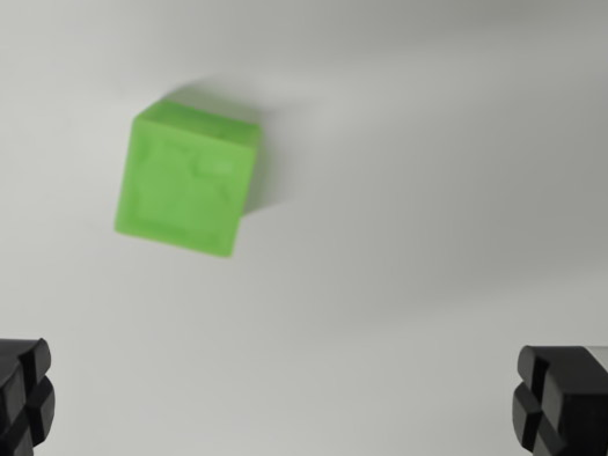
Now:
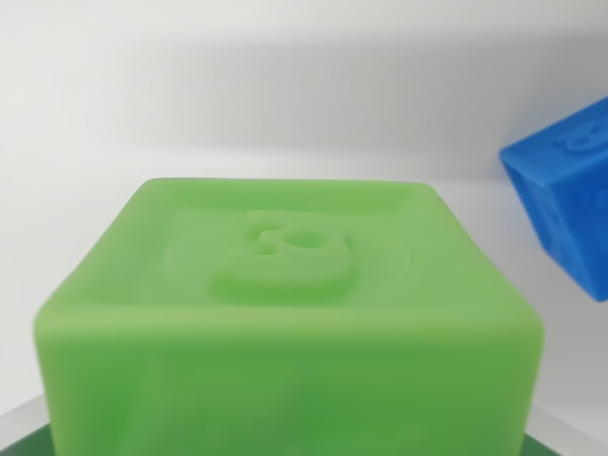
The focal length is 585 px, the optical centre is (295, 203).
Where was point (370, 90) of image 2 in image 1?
[501, 25]
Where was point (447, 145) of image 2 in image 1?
[577, 55]
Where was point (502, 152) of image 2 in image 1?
out of view
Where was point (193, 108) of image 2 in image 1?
[354, 78]
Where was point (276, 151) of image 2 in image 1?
[429, 97]
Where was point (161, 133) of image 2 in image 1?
[331, 107]
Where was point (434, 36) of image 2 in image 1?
out of view
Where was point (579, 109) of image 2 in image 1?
out of view
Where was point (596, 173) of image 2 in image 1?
out of view
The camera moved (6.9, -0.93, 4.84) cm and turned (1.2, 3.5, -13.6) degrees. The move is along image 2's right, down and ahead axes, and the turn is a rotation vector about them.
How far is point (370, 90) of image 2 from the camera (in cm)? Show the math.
Same point in image 1: (501, 25)
Lens distortion: small
Corrected for the turn = (501, 25) rotated by (-1.2, -3.5, 13.6) degrees = (494, 90)
Disparity in x = 494 - 370 = 124 px
Pixels from centre = 494 - 295 = 199 px
Depth = (focal length × move right - pixels from centre × move ahead) / disparity = (585 × 6.9 - 199 × 4.84) / 124 = (4036.5 - 963.16) / 124 = 3073.34 / 124 = 24.8 cm
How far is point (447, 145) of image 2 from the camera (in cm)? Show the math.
Same point in image 1: (577, 55)
Lens distortion: small
Corrected for the turn = (577, 55) rotated by (-1.2, -3.5, 13.6) degrees = (558, 136)
Disparity in x = 558 - 447 = 111 px
Pixels from centre = 558 - 295 = 263 px
Depth = (focal length × move right - pixels from centre × move ahead) / disparity = (585 × 6.9 - 263 × 4.84) / 111 = (4036.5 - 1272.92) / 111 = 2763.58 / 111 = 24.9 cm
